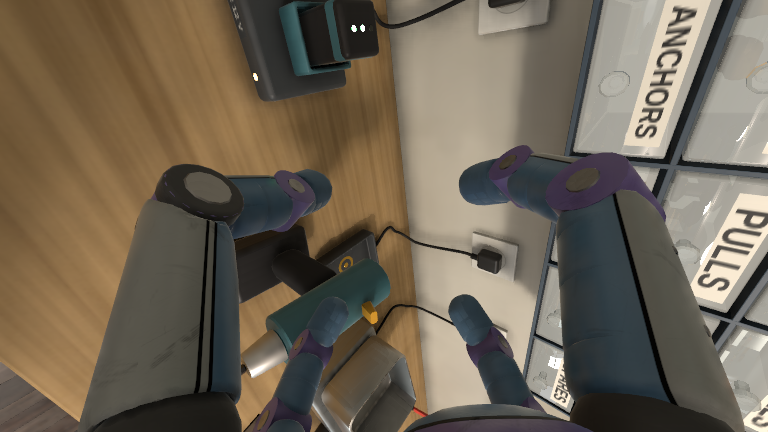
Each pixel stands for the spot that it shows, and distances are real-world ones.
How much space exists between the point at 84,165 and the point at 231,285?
291 millimetres

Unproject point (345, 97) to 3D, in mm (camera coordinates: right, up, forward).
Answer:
(-60, 183, 428)

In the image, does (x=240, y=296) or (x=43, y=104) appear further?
(x=240, y=296)

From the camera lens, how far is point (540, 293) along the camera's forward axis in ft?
1.010

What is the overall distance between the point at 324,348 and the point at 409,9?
0.479m

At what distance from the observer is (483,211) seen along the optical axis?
1.630ft

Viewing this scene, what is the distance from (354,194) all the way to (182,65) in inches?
11.21

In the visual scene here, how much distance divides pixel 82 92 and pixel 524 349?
751 mm

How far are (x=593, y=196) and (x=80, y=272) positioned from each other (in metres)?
0.387

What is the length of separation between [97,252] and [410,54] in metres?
0.477

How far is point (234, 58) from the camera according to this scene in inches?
12.06

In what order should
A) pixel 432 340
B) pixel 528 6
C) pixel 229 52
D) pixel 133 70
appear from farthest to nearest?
pixel 432 340, pixel 528 6, pixel 229 52, pixel 133 70

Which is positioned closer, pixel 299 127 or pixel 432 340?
pixel 299 127

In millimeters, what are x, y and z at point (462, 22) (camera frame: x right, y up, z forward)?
(109, 269, 385)

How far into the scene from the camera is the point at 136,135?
0.860 feet

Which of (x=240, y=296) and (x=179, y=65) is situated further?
(x=240, y=296)

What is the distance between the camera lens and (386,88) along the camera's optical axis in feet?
1.600

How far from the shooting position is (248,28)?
0.928 feet

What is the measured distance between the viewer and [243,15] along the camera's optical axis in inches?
10.95

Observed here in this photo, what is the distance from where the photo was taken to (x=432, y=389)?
941 millimetres

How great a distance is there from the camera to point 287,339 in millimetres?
225

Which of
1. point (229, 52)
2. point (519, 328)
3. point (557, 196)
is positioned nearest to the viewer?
point (557, 196)

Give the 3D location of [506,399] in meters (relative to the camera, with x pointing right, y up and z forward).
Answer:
(0.062, -0.093, 0.140)
